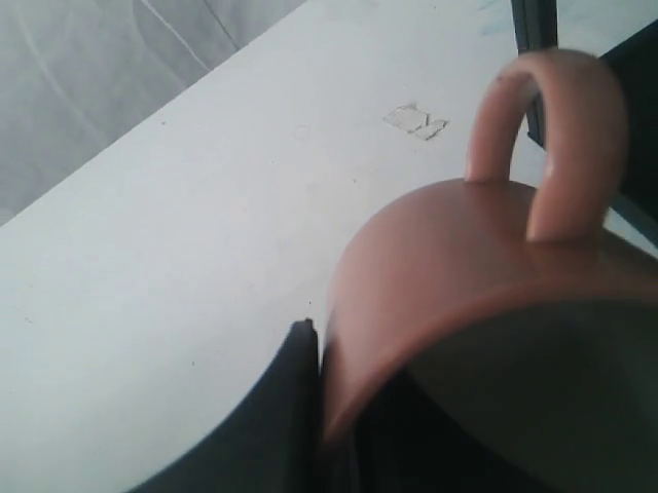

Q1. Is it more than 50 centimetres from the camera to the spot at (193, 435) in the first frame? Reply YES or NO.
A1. NO

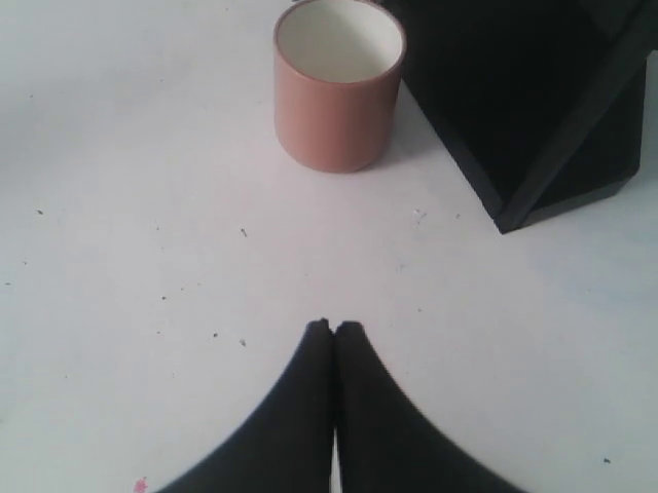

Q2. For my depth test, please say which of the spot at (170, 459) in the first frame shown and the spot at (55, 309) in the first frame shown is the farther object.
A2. spot at (55, 309) in the first frame shown

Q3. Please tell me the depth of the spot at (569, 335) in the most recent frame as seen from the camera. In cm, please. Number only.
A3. 31.3

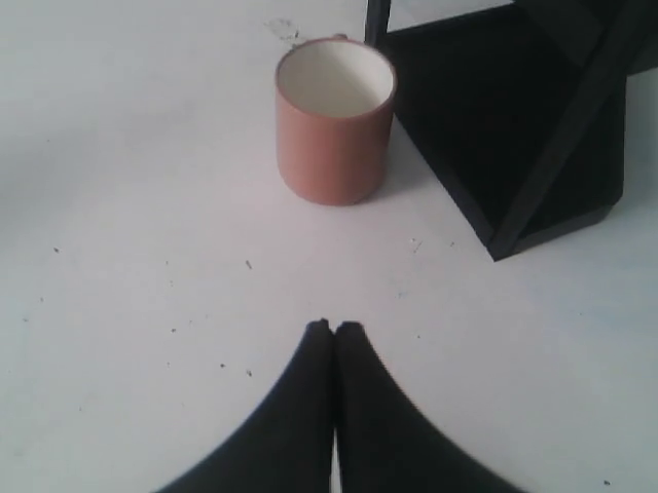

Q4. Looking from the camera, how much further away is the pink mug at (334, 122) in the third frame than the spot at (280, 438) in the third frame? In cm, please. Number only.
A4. 23.9

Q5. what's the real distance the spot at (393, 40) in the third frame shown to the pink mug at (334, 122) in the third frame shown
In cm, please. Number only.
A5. 20.2

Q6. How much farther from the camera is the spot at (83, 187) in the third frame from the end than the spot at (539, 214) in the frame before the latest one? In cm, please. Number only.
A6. 18.6

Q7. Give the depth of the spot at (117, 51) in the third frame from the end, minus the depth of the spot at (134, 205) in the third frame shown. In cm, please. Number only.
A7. 20.4

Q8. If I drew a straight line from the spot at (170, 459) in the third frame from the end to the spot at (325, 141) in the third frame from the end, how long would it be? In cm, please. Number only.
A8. 25.5

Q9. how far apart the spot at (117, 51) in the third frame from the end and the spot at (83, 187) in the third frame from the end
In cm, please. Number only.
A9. 16.8

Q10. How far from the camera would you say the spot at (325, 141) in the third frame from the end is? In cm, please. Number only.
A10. 41.4

